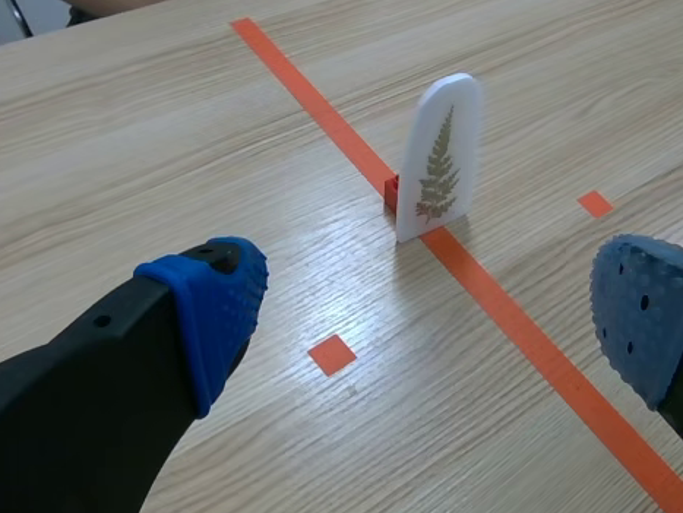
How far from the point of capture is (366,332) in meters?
0.33

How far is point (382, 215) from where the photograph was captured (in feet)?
1.22

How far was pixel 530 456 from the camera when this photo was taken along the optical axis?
0.29m

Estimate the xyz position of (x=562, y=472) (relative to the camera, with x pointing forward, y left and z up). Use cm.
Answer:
(28.3, -11.1, -10.9)

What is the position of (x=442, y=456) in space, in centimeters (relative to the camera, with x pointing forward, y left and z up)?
(28.9, -5.1, -10.1)

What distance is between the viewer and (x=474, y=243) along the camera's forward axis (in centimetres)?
35.9

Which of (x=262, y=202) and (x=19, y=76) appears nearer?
(x=262, y=202)

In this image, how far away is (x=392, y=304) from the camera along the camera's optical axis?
0.34 meters

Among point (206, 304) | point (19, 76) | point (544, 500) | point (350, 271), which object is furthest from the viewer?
point (19, 76)

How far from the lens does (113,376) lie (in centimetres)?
8.7

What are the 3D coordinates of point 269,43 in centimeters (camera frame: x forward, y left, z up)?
(46.9, 5.8, 17.5)

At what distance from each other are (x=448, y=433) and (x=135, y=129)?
0.973 ft

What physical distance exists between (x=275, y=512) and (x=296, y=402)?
5.3cm

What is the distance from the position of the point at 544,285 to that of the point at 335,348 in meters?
0.13

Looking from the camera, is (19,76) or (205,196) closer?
(205,196)

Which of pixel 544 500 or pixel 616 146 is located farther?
pixel 616 146

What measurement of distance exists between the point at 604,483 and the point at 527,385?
0.197 feet

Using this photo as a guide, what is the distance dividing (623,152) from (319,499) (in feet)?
1.03

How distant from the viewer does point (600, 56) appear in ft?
1.51

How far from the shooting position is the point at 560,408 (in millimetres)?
301

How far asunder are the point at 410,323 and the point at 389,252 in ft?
0.17

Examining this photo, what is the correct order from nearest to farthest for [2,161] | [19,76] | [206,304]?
[206,304]
[2,161]
[19,76]

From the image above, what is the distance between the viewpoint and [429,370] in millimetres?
314
